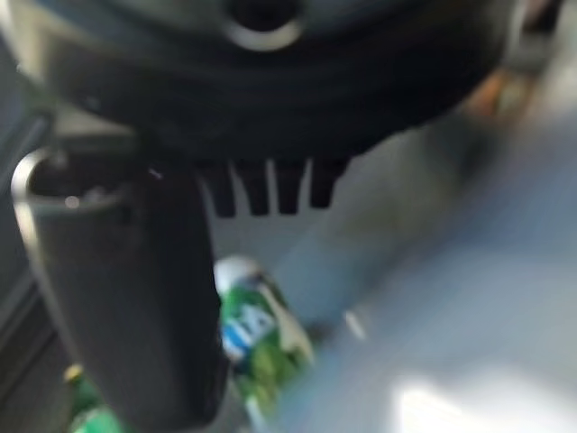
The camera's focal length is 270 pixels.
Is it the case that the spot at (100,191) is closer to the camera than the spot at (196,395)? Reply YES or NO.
YES
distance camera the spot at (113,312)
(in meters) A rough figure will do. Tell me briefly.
Roughly 0.06 meters.
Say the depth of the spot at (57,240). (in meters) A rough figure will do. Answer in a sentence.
That's 0.05 meters.
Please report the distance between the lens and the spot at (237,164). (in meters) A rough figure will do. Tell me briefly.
About 0.07 meters.
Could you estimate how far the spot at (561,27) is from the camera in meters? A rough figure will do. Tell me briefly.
Maybe 0.07 meters.
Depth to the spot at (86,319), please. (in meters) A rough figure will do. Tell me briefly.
Approximately 0.06 meters.
